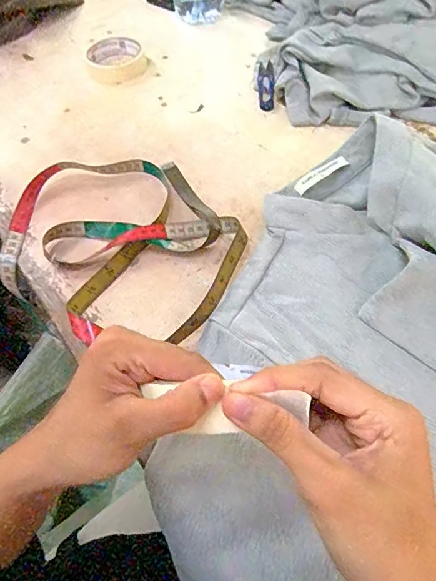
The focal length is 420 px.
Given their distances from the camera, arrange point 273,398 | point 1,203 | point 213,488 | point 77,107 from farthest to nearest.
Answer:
point 77,107
point 1,203
point 213,488
point 273,398

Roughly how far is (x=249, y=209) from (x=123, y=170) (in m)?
0.159

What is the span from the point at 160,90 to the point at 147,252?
29.6 cm

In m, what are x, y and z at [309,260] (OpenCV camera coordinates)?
(0.090, -0.029, 0.411)

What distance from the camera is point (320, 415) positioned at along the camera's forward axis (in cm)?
23.0

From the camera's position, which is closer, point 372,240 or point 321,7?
point 372,240

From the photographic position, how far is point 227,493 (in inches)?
11.95

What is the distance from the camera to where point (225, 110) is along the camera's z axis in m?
0.567

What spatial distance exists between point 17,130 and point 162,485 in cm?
49.3

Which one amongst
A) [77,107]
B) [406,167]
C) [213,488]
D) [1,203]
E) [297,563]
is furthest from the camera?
[77,107]

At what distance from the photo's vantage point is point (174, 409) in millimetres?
198

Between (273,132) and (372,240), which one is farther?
(273,132)

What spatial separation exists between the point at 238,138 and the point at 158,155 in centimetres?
10.5

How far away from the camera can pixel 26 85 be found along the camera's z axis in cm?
61.2

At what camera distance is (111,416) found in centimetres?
20.1

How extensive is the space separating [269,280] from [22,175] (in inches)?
13.75

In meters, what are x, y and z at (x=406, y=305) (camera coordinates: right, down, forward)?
(0.166, 0.013, 0.370)

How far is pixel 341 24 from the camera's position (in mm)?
575

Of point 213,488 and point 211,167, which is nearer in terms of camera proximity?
point 213,488

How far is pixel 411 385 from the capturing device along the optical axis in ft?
1.111

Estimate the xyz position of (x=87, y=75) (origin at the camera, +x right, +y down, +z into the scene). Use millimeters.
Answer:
(-192, -317, 619)

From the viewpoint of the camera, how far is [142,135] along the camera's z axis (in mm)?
539

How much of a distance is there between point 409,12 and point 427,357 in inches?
18.75
